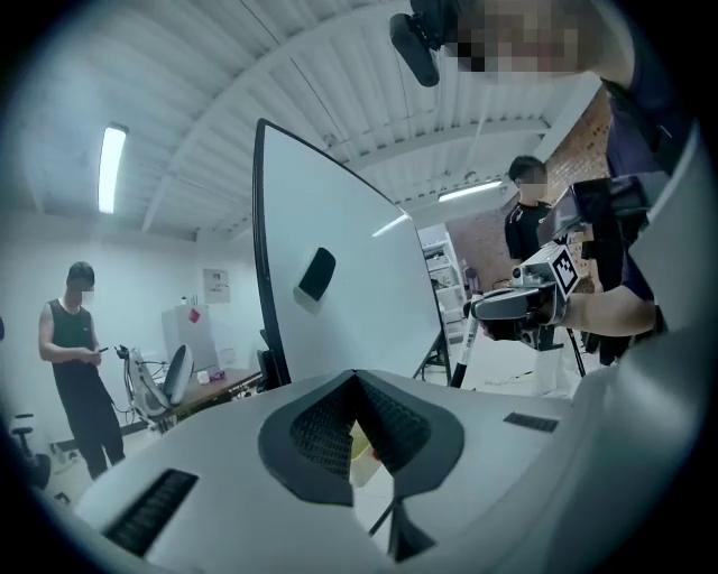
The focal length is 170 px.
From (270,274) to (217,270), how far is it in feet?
11.156

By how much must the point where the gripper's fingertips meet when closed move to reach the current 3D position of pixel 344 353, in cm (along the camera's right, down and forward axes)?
(-3.4, 11.0, 25.6)

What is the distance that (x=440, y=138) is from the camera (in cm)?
154.8

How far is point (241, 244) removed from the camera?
3.182m

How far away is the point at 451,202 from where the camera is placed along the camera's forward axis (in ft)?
10.852

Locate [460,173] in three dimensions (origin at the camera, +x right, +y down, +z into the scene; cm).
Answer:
(187.6, -196.2, 244.1)

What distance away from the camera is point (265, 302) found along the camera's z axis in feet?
0.859

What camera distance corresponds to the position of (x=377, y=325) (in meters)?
0.498

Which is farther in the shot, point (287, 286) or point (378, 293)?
point (378, 293)

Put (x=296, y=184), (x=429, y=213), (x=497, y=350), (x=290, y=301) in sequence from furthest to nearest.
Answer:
(x=429, y=213)
(x=497, y=350)
(x=296, y=184)
(x=290, y=301)

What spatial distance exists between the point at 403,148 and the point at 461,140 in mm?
755

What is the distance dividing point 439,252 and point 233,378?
3928 mm

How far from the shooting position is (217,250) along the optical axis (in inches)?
104.95

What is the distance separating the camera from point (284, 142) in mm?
371

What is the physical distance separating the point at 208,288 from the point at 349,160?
3.106 meters

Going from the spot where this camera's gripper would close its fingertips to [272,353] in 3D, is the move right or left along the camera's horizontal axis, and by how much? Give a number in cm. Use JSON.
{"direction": "left", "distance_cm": 14.0}

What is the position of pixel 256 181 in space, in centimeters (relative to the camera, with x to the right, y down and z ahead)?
(-20.8, -21.1, 29.1)

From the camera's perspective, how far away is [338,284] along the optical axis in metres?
0.407

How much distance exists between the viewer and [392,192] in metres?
2.855

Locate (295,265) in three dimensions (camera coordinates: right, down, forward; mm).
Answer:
(-120, -33, 322)

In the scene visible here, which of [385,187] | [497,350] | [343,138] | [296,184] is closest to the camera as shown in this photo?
[296,184]

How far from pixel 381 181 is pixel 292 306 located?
2.808 meters

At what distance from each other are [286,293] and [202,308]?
2.643 meters

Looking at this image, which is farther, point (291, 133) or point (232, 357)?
point (232, 357)

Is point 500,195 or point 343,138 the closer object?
point 343,138

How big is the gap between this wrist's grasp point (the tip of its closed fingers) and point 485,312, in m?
0.176

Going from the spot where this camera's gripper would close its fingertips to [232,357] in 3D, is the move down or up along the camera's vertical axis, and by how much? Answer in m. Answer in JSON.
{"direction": "down", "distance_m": 1.338}
